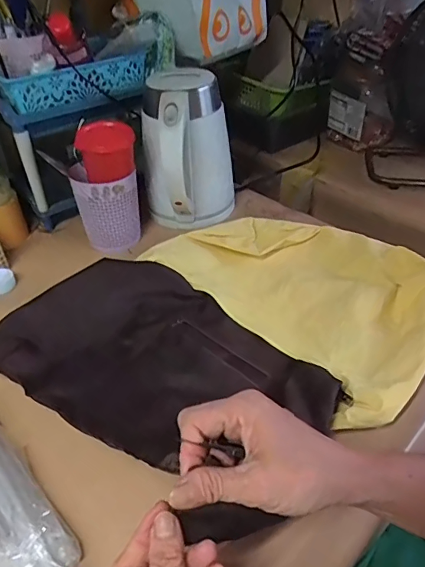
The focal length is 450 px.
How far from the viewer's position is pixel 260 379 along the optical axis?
0.475m

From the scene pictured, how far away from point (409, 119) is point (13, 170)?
2.528 feet

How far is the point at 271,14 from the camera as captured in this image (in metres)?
1.052

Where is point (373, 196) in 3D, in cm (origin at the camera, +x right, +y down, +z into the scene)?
(30.0, -16.1, 84.6)

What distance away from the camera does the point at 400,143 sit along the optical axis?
986mm

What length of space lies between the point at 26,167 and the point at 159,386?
1.372 ft

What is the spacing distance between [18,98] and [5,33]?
10.1 cm

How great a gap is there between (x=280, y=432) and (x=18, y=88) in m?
0.605

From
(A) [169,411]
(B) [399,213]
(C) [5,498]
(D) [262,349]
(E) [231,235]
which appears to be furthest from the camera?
(B) [399,213]

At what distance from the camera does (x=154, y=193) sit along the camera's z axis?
72.8cm

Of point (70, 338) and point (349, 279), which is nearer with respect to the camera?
point (70, 338)

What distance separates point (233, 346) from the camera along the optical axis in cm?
52.3

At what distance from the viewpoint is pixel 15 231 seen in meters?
0.715

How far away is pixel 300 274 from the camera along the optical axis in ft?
2.009

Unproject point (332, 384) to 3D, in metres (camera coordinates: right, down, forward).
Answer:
(0.117, 0.099, 0.443)

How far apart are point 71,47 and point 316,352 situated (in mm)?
526

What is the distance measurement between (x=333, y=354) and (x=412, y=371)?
82 millimetres

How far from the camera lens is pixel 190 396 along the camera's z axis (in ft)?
1.546

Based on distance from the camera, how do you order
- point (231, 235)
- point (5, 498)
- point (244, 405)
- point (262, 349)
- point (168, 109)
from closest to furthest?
point (244, 405)
point (5, 498)
point (262, 349)
point (168, 109)
point (231, 235)

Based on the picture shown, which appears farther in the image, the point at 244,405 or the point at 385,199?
the point at 385,199

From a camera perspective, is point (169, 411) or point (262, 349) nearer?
point (169, 411)

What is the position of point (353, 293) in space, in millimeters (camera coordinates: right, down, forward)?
(180, 13, 582)

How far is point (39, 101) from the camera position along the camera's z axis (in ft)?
2.187
